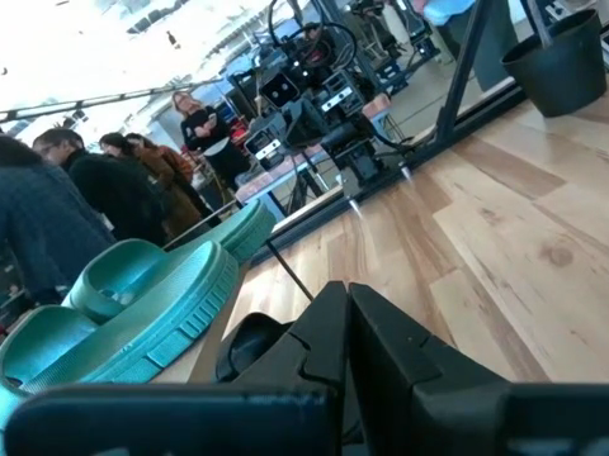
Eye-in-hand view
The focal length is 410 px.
From where the camera is, is the point at (487,281) the more distant one compared to the point at (127,348)?
Yes
How far away does the point at (272,333) sit from the point where this was shot? Give it in cm. Just the number.
41.8
What is the distance between the camera and the point at (388,172)? Give it in cm. Just the number.
73.6
What's the distance from my viewpoint to the point at (26,110)? Give it in cm. Just the number.
385.1
From where this photo was taken, how far away is the point at (86,188)? Give it in cm. Just the number.
238.9
If I drew a straight line from the point at (272,333) to the point at (388,172), how long would it be? Give it in cm. Just the number.
42.2
What's the spatial distance between the point at (127,348) and the point at (86,188)? Give it in cm. Just the number.
246.0
